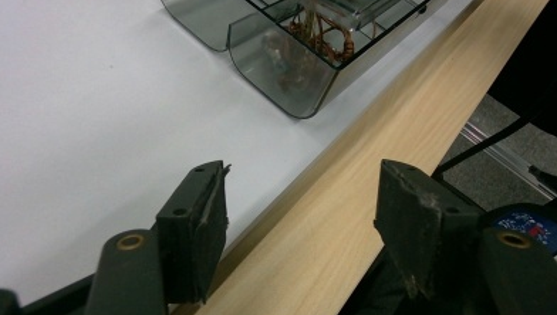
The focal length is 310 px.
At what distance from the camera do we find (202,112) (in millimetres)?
159

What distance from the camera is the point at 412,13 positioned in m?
0.165

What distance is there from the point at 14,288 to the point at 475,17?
405mm

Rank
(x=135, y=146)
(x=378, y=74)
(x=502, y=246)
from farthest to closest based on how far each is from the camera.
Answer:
(x=378, y=74), (x=135, y=146), (x=502, y=246)

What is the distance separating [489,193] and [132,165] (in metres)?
1.125

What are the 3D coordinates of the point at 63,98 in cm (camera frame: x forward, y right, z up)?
(14.4, -10.1, 2.8)

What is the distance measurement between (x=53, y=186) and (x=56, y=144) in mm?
20

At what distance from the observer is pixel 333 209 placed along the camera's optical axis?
170 millimetres

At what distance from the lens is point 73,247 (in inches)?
4.48

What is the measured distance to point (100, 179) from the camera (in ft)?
0.424

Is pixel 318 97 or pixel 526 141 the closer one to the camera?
pixel 318 97

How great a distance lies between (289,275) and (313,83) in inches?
3.58

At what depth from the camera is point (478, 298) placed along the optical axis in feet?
0.214

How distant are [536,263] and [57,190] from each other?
15.3 cm

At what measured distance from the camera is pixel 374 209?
0.177 m

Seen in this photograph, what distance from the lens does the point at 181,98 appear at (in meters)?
0.160

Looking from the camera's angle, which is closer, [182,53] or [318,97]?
[318,97]

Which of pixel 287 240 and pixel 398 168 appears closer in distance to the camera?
pixel 398 168

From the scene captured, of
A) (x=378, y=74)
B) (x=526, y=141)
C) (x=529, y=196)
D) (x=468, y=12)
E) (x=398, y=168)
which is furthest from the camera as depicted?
(x=526, y=141)

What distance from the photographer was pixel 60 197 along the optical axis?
0.122 metres

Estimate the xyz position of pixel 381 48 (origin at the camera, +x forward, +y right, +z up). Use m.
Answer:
(0.169, 0.057, 0.060)

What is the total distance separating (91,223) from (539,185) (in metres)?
1.302

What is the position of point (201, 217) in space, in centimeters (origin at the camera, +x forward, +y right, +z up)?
(7.4, -1.9, -1.5)
